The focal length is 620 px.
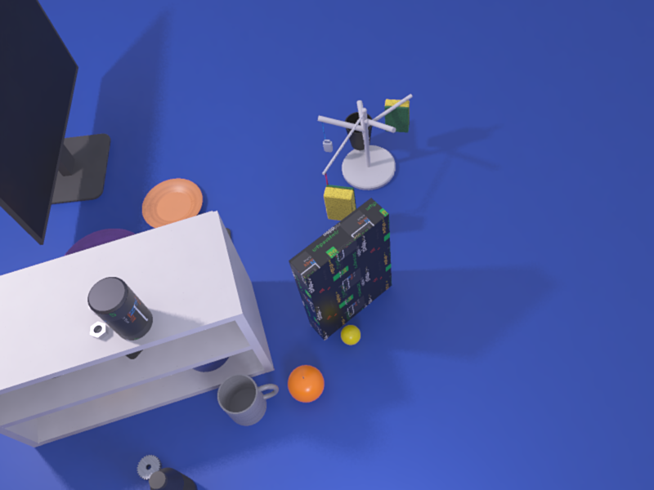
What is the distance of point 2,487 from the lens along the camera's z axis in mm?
1278

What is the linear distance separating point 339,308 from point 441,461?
362mm

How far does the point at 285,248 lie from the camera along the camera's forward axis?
1.489 m

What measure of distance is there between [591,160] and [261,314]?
0.884 m

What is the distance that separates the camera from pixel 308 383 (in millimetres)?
1248

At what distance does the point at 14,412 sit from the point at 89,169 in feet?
2.338

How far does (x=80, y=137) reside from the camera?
1.727 m

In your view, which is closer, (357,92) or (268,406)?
(268,406)

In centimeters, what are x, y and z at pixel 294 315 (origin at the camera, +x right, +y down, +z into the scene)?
(-7.3, 15.9, 139.9)

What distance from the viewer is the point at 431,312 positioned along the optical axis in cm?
136.8

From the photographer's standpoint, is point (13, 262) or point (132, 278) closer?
point (132, 278)

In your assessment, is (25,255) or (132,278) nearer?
(132,278)

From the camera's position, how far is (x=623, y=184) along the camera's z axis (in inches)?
58.12

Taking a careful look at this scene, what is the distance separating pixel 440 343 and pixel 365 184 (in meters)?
0.442

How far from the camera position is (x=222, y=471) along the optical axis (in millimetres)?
1246

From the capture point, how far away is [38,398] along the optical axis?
119.3 cm

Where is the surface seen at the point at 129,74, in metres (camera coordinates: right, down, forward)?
(-0.587, -0.507, 1.845)
